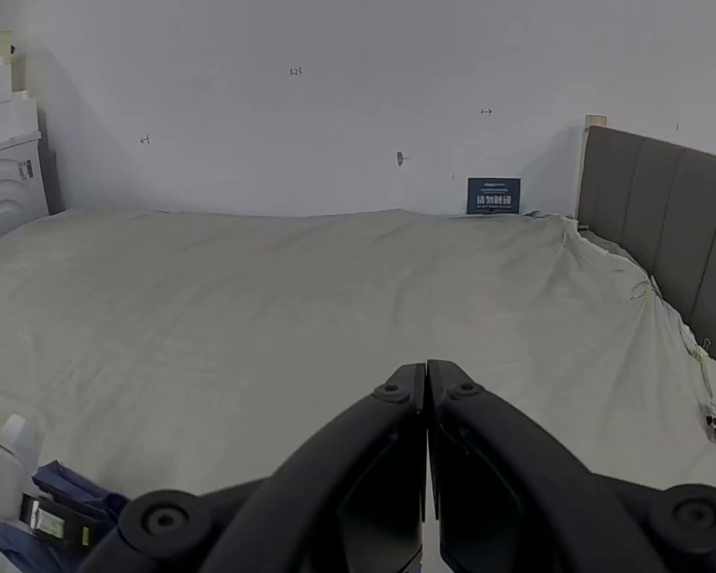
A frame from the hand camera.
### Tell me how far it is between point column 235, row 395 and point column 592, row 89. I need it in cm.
126.8 cm

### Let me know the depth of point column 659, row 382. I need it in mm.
404 mm

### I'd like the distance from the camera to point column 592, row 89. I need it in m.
0.914 m

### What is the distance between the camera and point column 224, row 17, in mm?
990 mm

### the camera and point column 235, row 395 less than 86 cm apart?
yep

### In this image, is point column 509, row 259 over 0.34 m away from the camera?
yep

